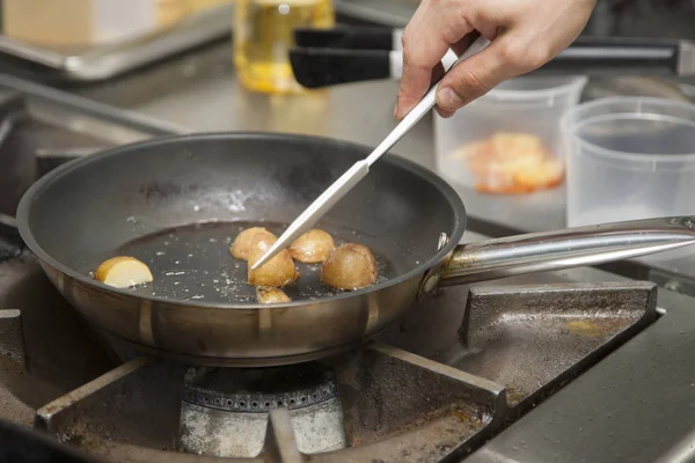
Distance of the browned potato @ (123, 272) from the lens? 96.2 centimeters
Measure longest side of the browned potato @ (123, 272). 3.5 centimeters
